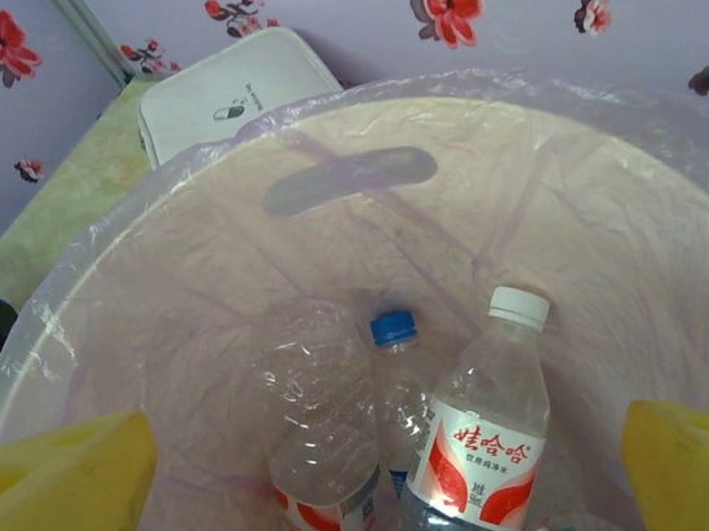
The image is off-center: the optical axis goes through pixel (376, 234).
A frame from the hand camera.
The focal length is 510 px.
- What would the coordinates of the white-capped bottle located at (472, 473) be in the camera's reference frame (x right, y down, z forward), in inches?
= [1.9, 4.7, 9.9]
